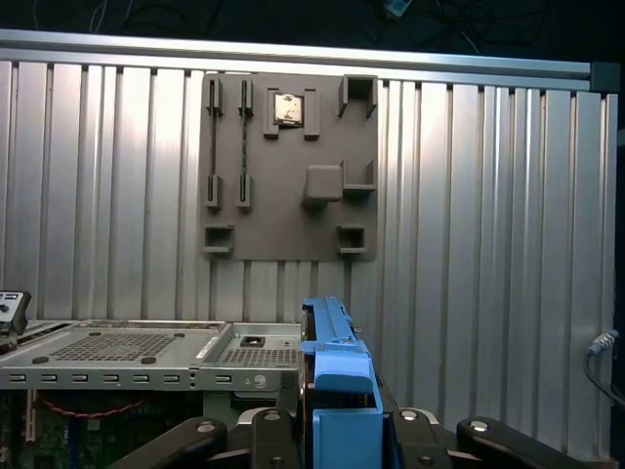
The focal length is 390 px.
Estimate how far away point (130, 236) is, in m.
0.453
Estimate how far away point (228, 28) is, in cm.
129.2
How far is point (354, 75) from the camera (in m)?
0.423
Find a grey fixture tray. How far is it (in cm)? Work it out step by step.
Pixel: (289, 141)
Opposite edges: (287, 260), (289, 75)
Size in pixels = √((289 - 287)² + (260 - 75)²) = 185 px
Real size ≈ 21.8 cm
Depth = focal length · real size / size in pixels = 390 · 21.8 / 185 = 46.0 cm
